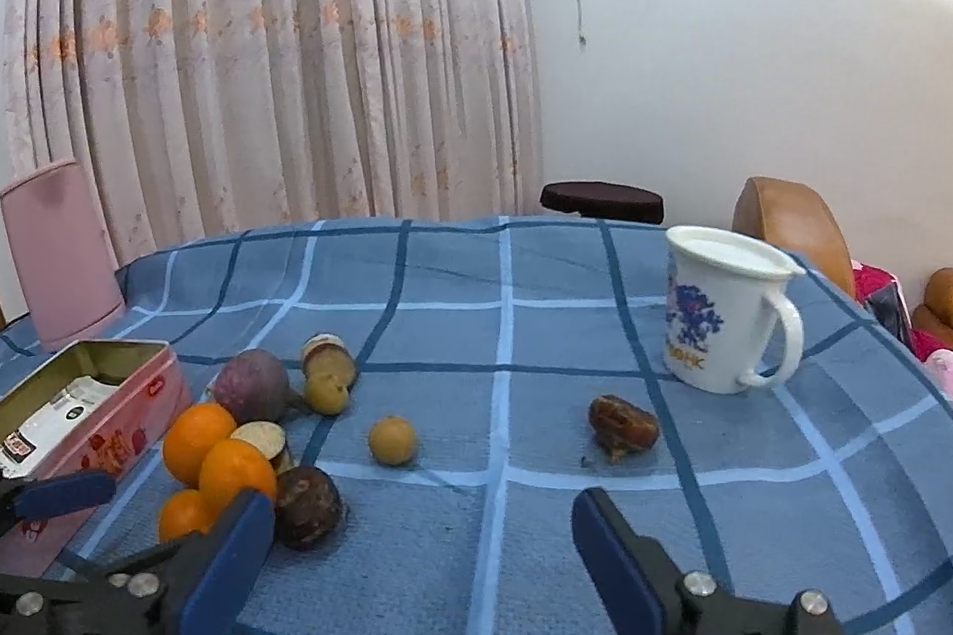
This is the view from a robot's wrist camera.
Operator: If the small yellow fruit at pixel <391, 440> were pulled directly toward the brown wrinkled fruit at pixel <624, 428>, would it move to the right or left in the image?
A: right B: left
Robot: A
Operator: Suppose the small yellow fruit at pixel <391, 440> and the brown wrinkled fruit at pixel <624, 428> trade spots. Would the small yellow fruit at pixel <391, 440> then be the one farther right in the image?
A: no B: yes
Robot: B
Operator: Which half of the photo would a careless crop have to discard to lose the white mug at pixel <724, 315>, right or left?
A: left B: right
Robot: B
